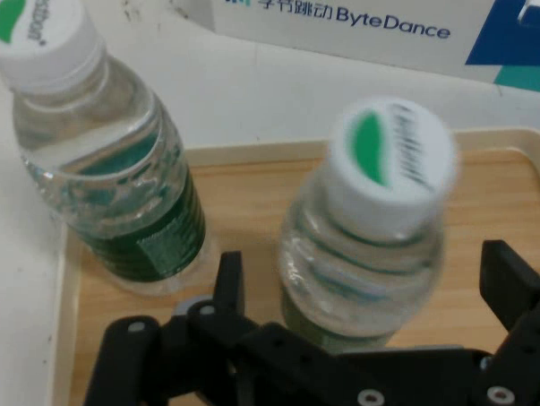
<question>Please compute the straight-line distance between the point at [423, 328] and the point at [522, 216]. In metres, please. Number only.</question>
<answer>0.097</answer>
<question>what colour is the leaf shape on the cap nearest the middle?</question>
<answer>the leaf shape is green.</answer>
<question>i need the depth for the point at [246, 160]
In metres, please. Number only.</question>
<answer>0.344</answer>
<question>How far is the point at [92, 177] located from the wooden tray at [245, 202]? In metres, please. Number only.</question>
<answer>0.153</answer>
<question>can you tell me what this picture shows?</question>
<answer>two clear plastic bottles with white caps stand on a wood-look tray, with black gripper parts in front and a bytedance-branded item behind.</answer>
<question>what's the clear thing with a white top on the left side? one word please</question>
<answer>bottle</answer>
